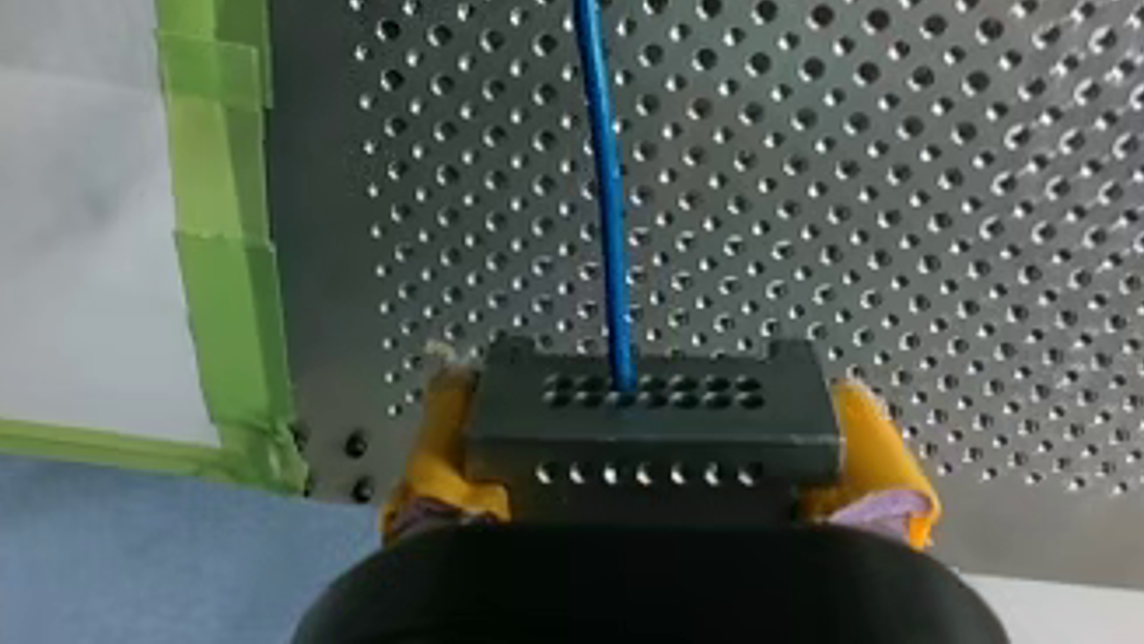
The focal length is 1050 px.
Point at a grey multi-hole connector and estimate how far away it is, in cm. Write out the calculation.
Pixel: (694, 449)
Edges: (467, 427), (837, 432)
Span in pixels = √((837 − 467)² + (432 − 427)²) = 370 px
Physical span ≈ 4.4 cm
Distance = focal length × physical span / span in pixels = 1050 × 4.4 / 370 = 12.5 cm
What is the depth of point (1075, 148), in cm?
40.0
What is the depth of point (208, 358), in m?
0.494
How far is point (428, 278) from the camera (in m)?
0.459
